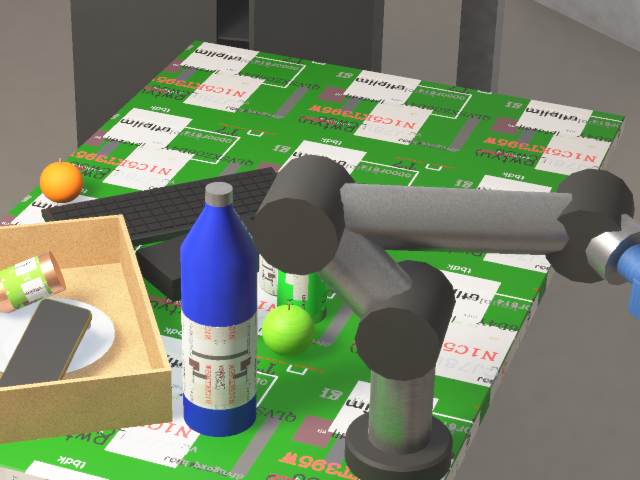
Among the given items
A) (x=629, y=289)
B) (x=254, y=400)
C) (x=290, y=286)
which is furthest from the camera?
(x=629, y=289)

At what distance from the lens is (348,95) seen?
287.4 cm

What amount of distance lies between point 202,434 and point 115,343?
22.2 centimetres

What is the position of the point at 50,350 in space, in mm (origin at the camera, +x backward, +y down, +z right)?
(-2126, 135, -329)

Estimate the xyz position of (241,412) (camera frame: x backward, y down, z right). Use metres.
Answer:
(-2.051, 0.203, -0.092)

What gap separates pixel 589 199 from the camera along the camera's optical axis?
1956 mm

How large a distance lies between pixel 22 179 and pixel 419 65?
131.7cm

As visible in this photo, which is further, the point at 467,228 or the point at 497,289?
the point at 497,289

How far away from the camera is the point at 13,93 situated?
495.9 centimetres

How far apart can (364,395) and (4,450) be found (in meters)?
0.44

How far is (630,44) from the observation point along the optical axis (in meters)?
5.35

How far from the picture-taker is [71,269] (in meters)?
2.37

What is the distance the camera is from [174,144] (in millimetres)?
2706

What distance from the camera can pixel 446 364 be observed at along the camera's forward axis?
2201 mm

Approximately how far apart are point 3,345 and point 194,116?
707 millimetres

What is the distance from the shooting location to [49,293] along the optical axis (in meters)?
2.22

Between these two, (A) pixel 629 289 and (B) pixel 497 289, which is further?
(A) pixel 629 289

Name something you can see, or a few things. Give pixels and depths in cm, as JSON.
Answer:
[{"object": "bottle", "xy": [219, 319], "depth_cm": 197.4}]
